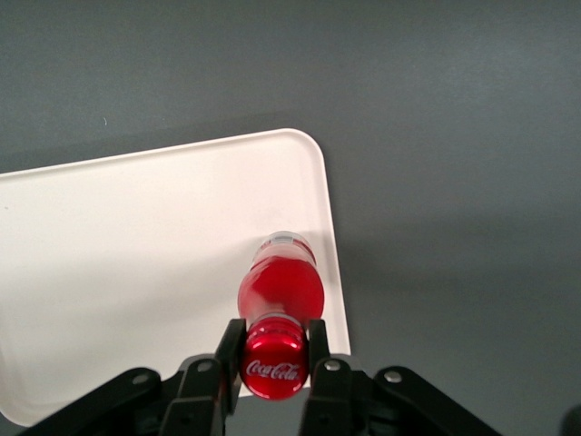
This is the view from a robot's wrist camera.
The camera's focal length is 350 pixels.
Of the two, the tray at x=144, y=263 and the coke bottle at x=279, y=289, which is closest to the camera?
Looks like the coke bottle.

distance camera pixel x=180, y=65
In cm, please.
Approximately 29.2 cm.

Is pixel x=96, y=300 more distant from the camera than 70 cm? Return a boolean.
false

Camera-to-pixel x=133, y=199 range in cm?
Maybe 30.8 cm.

What distance separates pixel x=162, y=189 from the camera in cm?
Close to 30.5 cm.

how far away is pixel x=368, y=138 from the camera in this shot
In cm, please.
It's roughly 30.7 cm from the lens.

